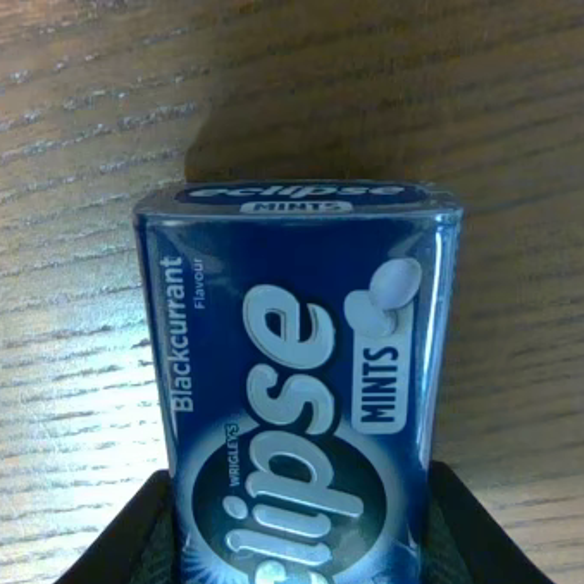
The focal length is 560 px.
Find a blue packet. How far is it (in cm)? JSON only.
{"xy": [297, 267], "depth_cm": 6.2}
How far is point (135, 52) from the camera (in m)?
0.079
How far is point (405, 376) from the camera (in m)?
0.066
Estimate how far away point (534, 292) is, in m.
0.086
